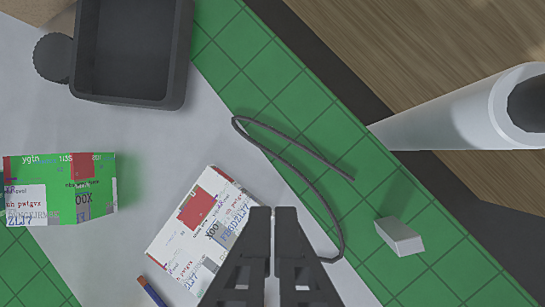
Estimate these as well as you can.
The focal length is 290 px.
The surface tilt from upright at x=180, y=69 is 0 degrees.
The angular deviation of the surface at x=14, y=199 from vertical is 90 degrees.
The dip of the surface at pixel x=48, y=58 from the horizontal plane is 0 degrees.
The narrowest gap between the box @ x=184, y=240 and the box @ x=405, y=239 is 11.2 centimeters.
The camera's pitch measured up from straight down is 6 degrees.
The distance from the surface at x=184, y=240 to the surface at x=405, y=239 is 23.5 centimeters.
